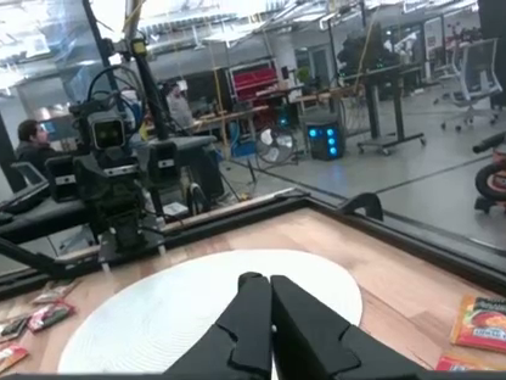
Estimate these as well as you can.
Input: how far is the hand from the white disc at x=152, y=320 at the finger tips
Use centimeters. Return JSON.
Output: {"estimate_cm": 43.3}
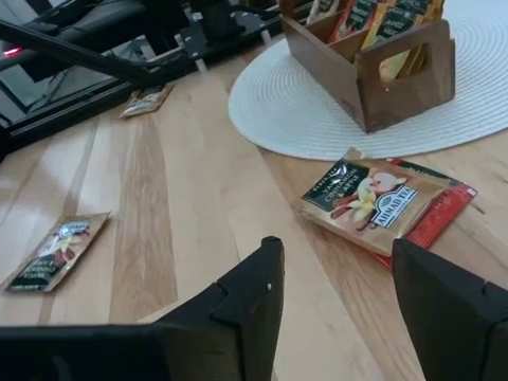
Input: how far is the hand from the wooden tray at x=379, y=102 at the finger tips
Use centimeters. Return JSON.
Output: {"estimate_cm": 17.9}
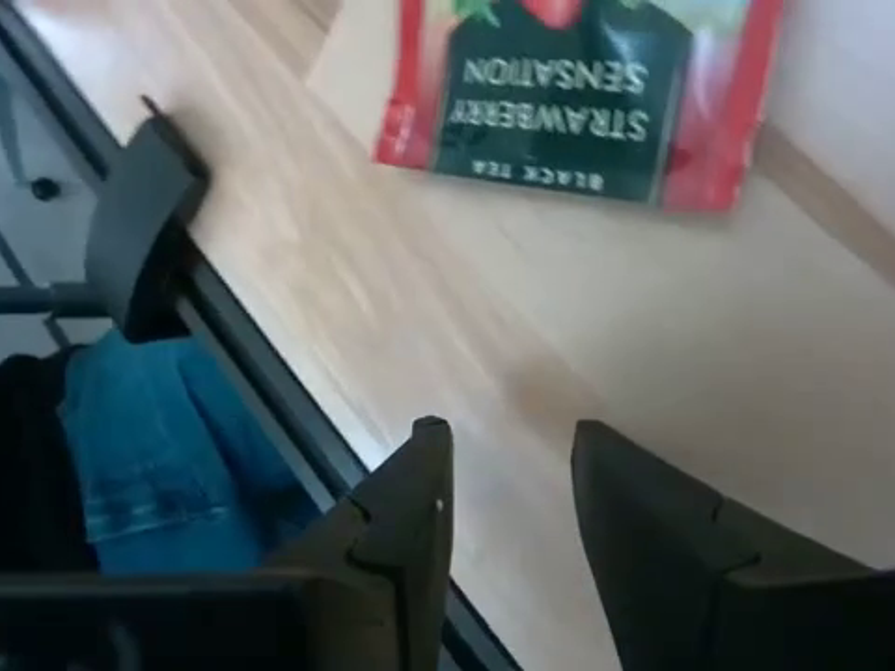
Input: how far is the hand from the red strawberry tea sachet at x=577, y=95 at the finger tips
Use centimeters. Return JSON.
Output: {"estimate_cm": 5.8}
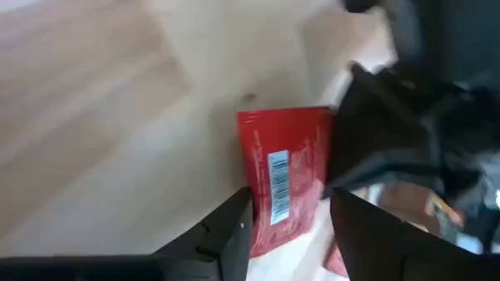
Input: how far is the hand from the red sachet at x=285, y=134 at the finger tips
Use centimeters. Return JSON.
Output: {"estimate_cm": 2.9}
